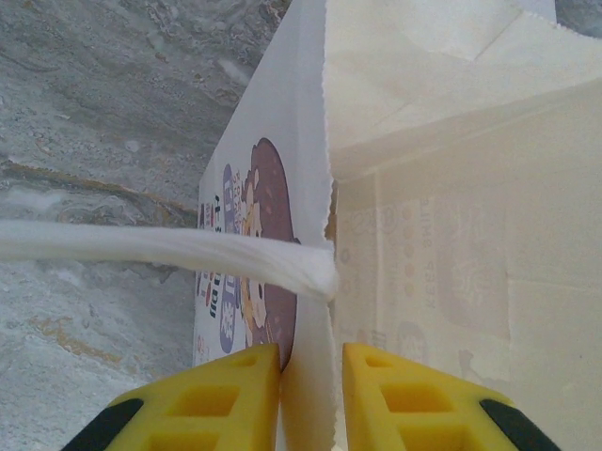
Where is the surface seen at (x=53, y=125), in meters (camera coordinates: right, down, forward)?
(-0.197, -0.079, 0.285)

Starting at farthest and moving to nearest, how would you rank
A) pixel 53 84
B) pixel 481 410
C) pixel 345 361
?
pixel 53 84 → pixel 345 361 → pixel 481 410

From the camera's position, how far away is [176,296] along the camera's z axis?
31.1 cm

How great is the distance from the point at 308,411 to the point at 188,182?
272mm

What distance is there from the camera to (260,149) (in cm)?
12.1

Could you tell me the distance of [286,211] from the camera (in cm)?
9.3

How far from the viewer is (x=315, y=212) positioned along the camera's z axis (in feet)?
0.25

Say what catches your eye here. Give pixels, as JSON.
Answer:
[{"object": "white handle", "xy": [142, 246]}]

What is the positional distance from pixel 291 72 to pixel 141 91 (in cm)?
26.5

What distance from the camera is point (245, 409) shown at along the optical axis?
2.41 inches

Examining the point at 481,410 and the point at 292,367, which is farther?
the point at 292,367

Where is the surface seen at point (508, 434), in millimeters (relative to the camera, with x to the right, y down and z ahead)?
(30, 31, 54)

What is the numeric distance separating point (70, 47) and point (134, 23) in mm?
55

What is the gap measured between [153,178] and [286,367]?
0.862 feet

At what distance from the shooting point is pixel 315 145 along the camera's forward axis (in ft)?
0.26

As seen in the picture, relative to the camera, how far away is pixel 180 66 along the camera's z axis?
32.3cm

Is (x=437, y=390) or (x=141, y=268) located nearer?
(x=437, y=390)

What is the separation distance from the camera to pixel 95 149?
295 mm
